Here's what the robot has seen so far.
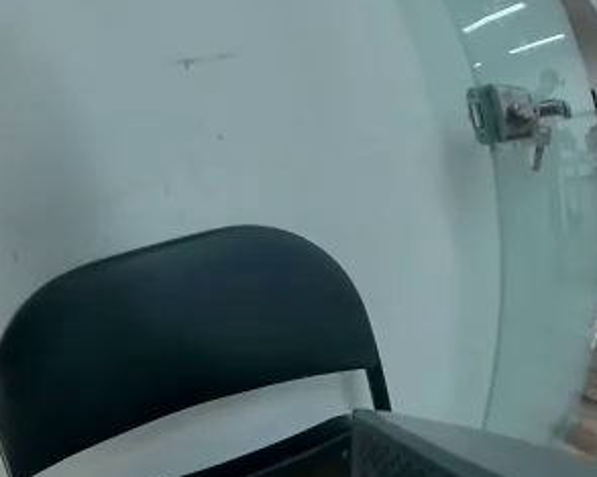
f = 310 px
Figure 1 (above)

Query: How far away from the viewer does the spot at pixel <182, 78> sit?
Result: 328 millimetres
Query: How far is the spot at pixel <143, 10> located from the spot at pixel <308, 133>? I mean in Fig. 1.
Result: 258 millimetres
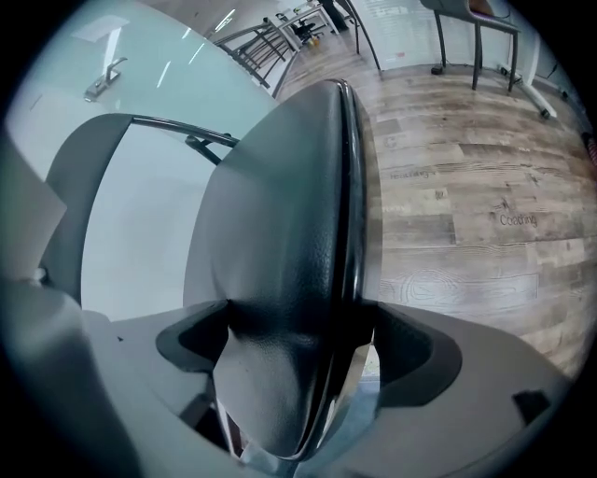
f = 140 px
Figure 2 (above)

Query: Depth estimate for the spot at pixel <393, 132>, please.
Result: 465 millimetres
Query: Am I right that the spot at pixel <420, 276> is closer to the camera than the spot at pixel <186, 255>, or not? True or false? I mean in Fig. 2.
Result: True
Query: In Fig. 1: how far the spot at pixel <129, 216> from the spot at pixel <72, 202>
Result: 67 millimetres
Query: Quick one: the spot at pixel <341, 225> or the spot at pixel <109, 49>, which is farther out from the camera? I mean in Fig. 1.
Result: The spot at pixel <341, 225>
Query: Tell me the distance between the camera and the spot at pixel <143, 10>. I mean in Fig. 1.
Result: 300 millimetres
